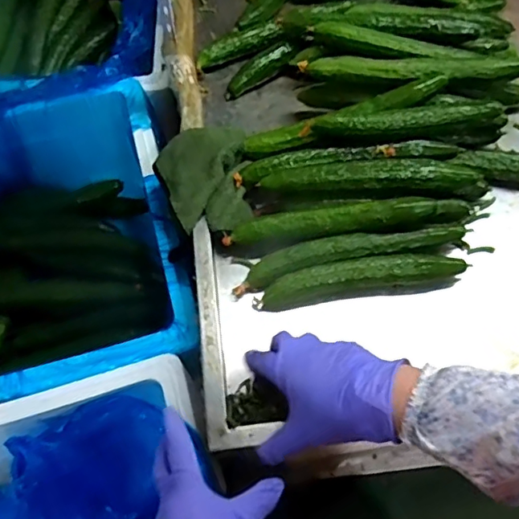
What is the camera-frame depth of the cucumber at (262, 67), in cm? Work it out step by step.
Edge pixels: (226, 90), (299, 46)
True size parallel to the image plane ~ 11.7 cm
Apparent size = sqrt((299 - 226)**2 + (90 - 46)**2) = 85 px
Focal length ~ 530 px
Depth = focal length * true size / apparent size = 530 * 11.7 / 85 = 73.0 cm
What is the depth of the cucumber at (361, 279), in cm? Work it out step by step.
Edge pixels: (263, 293), (465, 262)
True size parallel to the image plane ~ 22.2 cm
Apparent size = sqrt((465 - 263)**2 + (293 - 262)**2) = 204 px
Depth = focal length * true size / apparent size = 530 * 22.2 / 204 = 57.7 cm
